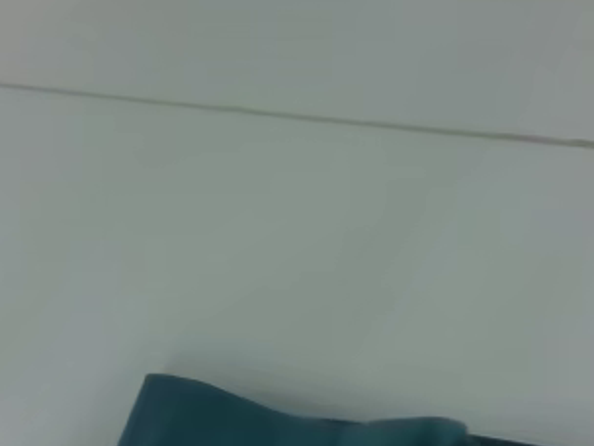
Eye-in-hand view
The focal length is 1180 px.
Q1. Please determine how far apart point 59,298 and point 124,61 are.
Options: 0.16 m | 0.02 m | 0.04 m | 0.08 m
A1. 0.16 m

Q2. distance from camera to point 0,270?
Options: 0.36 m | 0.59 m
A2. 0.59 m

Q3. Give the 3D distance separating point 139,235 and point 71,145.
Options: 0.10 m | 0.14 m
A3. 0.10 m

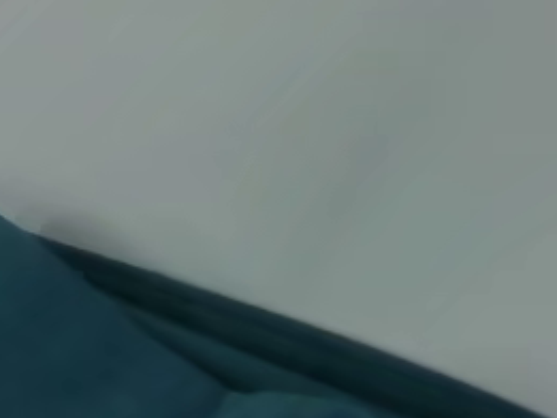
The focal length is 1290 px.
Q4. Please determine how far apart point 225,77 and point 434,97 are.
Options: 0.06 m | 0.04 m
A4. 0.06 m

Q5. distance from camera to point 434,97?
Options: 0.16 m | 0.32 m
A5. 0.32 m

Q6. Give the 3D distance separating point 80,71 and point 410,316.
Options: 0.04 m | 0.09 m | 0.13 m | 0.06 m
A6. 0.13 m

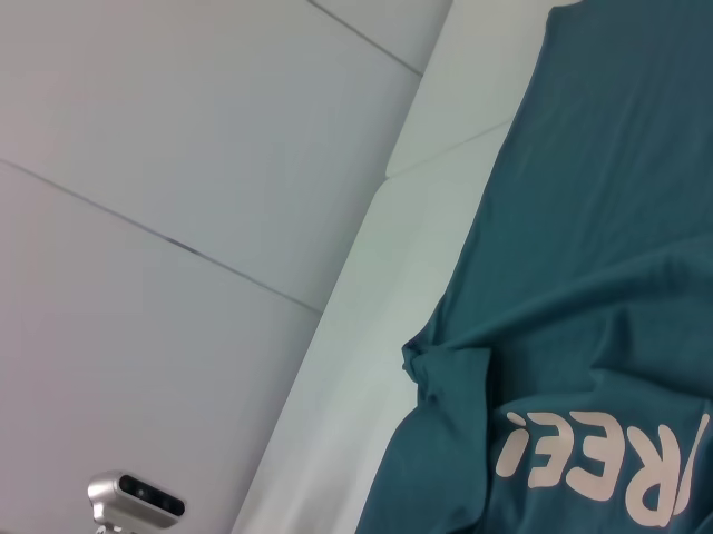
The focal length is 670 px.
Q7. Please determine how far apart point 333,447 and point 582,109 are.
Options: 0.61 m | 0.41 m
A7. 0.41 m

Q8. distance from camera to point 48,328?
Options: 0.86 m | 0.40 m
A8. 0.86 m

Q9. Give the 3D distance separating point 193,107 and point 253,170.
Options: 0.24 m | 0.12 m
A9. 0.12 m

